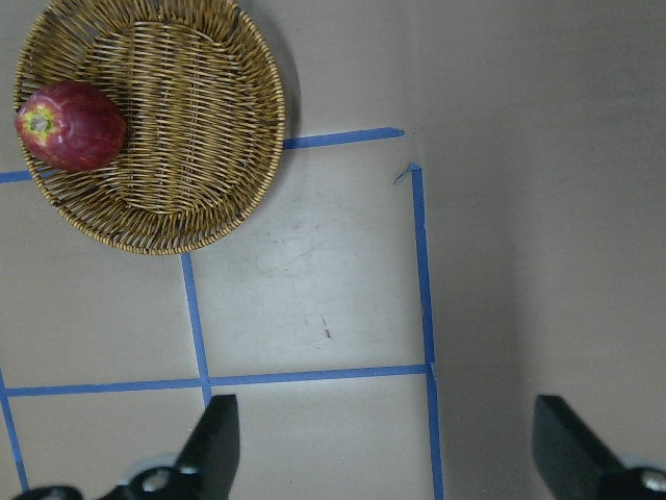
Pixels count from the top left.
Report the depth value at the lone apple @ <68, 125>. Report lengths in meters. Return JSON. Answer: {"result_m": 0.402}
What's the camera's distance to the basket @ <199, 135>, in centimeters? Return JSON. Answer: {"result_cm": 45.9}
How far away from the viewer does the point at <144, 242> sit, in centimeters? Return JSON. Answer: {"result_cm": 46.3}
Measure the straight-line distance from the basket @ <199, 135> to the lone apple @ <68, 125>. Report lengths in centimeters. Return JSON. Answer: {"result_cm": 11.0}
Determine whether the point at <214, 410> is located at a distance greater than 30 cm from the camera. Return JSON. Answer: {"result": false}
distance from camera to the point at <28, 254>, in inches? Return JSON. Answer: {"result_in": 19.8}
